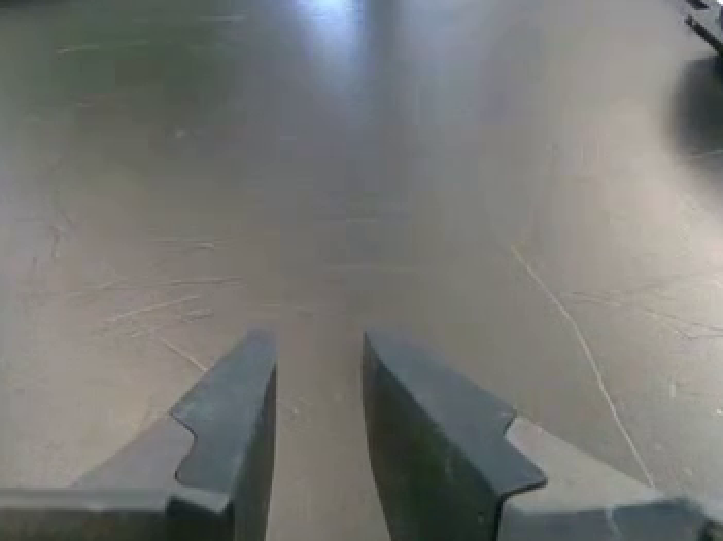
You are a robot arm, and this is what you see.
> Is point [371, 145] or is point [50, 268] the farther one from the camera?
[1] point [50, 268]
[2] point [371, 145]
[2]
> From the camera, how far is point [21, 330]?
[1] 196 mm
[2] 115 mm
[1]
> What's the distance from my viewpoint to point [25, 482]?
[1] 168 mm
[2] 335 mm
[1]
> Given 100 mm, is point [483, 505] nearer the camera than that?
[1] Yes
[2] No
[1]
